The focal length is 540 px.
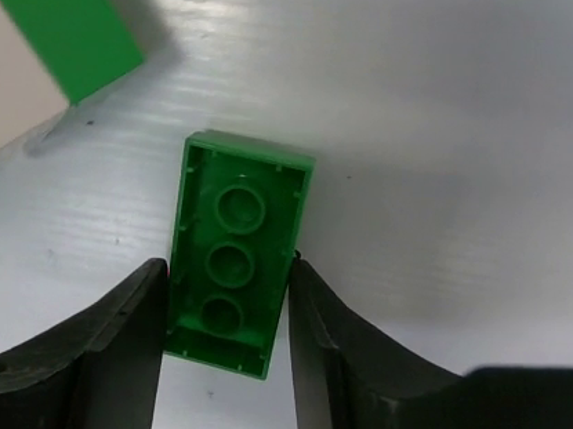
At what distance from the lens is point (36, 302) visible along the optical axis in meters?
0.16

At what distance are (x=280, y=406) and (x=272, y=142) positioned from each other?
8.5 cm

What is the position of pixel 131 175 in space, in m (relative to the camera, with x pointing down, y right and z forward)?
(-0.011, -0.043, 0.147)

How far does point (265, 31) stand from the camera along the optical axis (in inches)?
5.26

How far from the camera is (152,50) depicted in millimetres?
136

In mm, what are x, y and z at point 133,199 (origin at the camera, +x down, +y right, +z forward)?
(-4, -43, 150)

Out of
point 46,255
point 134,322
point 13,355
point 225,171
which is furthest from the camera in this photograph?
point 46,255

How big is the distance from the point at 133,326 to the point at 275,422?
0.09 m

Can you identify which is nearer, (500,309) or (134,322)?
(134,322)

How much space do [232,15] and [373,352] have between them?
8.9 cm

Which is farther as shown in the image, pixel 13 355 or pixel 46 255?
pixel 46 255

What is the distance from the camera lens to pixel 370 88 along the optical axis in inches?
5.43

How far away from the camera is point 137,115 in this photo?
0.465ft

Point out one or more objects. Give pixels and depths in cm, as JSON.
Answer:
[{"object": "dark green lego", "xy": [236, 250], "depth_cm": 13.8}, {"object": "green-and-white brick", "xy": [2, 43], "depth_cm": 9.9}]

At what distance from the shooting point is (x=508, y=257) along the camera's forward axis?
153 millimetres

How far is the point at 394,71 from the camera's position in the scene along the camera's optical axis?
136 millimetres

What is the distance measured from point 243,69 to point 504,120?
0.220 ft

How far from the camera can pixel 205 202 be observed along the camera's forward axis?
0.450 ft
